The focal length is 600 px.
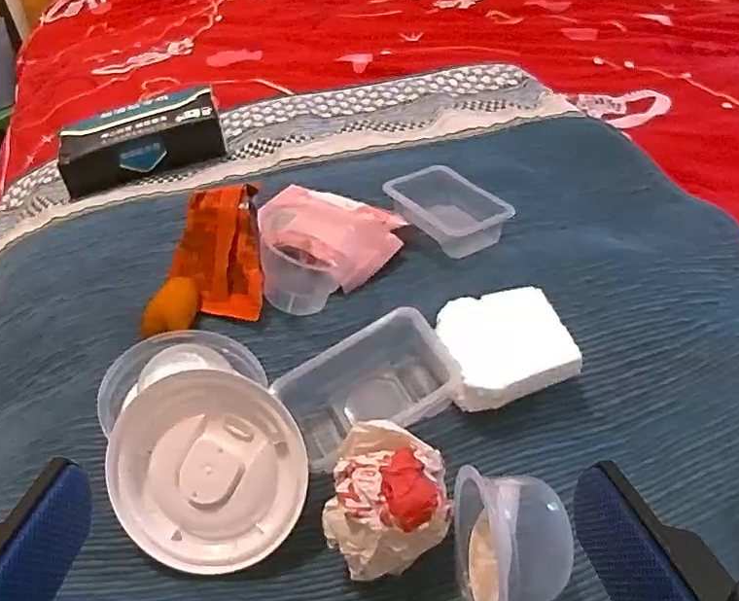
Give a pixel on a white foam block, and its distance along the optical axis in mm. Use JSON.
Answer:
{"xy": [506, 351], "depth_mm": 281}

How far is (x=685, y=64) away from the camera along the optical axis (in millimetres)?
706

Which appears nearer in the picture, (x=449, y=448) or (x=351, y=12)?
(x=449, y=448)

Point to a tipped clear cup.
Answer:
(514, 547)

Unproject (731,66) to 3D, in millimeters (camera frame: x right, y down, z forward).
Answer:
(511, -322, 680)

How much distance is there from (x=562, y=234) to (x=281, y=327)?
0.694 ft

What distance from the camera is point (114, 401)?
315mm

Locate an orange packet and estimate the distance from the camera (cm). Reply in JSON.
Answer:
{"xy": [225, 253], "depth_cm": 37.7}

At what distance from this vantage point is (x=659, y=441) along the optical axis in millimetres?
264

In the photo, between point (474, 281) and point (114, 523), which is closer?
point (114, 523)

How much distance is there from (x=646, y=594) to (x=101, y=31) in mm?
1421

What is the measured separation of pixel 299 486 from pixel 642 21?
3.138 ft

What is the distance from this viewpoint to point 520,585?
196 mm

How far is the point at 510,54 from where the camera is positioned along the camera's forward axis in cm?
74.7

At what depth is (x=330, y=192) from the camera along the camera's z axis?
496 mm

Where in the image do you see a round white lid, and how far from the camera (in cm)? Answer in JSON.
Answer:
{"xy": [207, 476], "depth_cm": 26.5}

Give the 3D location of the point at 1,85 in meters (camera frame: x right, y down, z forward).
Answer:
(-1.164, -0.691, 1.558)

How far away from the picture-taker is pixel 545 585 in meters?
0.197

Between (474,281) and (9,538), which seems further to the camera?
(474,281)

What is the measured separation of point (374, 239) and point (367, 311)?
6.1 centimetres

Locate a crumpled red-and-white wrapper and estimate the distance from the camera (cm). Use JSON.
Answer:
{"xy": [385, 512], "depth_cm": 21.6}

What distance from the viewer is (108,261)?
448 mm

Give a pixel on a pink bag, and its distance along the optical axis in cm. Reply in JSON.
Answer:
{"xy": [332, 230], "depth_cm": 41.5}
